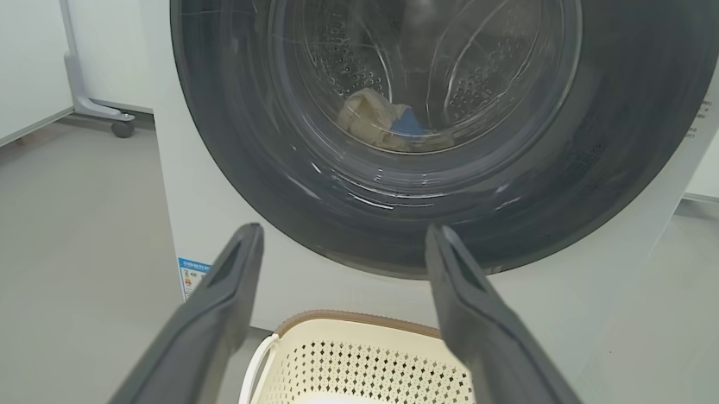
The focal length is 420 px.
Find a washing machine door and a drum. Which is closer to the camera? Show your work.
Washing machine door: at (654, 91), depth ~ 33.5 cm
Drum: at (336, 40), depth ~ 48.4 cm
Compare the depths: 33.5 < 48.4
Closer: washing machine door
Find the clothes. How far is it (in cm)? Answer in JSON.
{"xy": [387, 121], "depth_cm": 55.3}
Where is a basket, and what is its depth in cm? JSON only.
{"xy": [361, 375], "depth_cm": 56.8}
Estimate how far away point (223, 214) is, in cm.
55.1
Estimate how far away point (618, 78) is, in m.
0.349
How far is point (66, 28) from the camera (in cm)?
126.4
